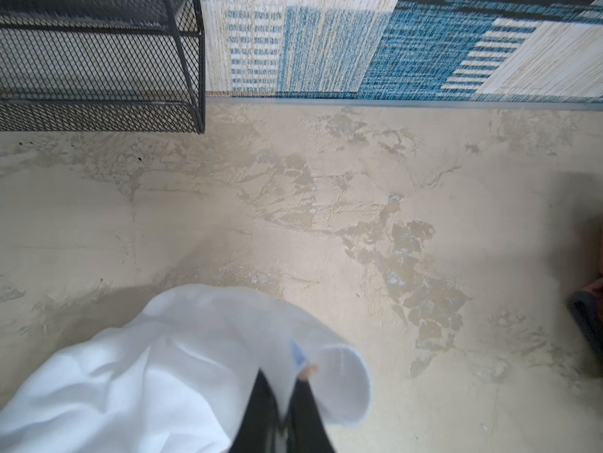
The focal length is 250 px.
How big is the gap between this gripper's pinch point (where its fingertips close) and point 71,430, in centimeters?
21.5

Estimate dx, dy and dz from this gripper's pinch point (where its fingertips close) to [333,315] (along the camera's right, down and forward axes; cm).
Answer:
(4.3, 4.6, 20.0)

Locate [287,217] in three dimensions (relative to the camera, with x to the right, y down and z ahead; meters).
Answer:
(-0.019, -0.011, 0.318)

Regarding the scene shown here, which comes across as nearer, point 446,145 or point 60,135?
point 60,135

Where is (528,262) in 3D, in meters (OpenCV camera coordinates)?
(0.299, 0.044, 0.363)

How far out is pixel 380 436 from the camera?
0.271m

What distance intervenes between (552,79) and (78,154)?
0.723 meters

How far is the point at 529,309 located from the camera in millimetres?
343

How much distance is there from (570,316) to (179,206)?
504 mm

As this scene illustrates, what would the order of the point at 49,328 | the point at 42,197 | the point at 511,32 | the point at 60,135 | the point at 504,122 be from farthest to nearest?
the point at 504,122 → the point at 511,32 → the point at 60,135 → the point at 42,197 → the point at 49,328

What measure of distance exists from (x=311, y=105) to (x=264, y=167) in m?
0.121

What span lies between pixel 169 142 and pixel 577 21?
55.8cm

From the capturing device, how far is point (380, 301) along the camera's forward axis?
310 millimetres

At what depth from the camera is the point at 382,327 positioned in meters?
0.302

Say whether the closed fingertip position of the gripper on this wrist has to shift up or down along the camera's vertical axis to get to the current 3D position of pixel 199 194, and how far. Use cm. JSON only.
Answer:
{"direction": "up", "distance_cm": 8.5}

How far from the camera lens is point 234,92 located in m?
0.362

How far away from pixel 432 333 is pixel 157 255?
328 mm

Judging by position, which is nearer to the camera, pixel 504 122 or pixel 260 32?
pixel 260 32

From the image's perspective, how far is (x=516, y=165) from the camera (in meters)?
0.409

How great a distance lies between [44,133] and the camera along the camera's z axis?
0.290 m

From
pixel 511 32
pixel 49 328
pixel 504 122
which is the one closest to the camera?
pixel 49 328

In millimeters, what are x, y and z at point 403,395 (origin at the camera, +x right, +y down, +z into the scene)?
(108, 168, 286)

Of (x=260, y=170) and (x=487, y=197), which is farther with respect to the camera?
(x=487, y=197)

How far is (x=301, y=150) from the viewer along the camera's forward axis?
348 mm

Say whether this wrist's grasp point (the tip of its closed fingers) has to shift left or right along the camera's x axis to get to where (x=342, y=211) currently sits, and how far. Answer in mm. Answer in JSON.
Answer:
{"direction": "right", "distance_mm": 59}

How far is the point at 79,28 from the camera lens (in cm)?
24.0

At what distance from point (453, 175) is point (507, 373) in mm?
237
